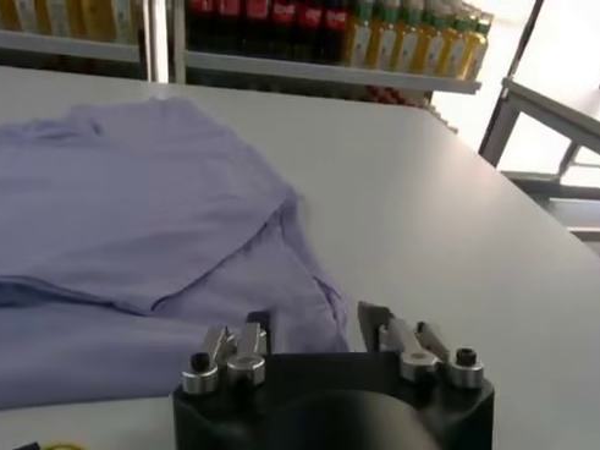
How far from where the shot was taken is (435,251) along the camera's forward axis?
13.79 inches

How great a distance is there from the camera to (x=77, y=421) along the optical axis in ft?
0.618

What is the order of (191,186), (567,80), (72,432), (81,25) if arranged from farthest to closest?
1. (567,80)
2. (81,25)
3. (191,186)
4. (72,432)

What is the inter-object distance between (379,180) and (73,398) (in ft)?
1.156

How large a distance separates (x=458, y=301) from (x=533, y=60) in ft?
5.999

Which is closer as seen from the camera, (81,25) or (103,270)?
(103,270)

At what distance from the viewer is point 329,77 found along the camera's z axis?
1.119 metres

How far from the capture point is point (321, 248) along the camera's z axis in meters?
0.331

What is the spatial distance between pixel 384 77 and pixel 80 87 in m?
0.843

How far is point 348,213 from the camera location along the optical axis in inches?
15.13

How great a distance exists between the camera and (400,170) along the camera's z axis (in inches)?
19.00

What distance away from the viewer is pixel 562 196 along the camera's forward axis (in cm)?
213.5

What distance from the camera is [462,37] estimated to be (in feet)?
3.719

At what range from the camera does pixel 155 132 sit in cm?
43.7

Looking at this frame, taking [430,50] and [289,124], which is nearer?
[289,124]

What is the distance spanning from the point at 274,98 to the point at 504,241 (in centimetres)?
41.2

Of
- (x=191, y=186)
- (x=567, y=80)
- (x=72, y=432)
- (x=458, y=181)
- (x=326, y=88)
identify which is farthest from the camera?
(x=567, y=80)

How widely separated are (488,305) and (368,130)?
349 millimetres

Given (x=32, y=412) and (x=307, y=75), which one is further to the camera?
(x=307, y=75)

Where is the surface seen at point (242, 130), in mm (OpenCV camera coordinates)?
(-72, -120, 509)

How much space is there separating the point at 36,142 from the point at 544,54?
6.414ft

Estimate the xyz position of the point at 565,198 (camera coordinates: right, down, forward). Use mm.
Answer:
(1450, -144, 2137)

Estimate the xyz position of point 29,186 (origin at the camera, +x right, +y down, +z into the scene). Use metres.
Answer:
(-0.217, -0.031, 0.325)
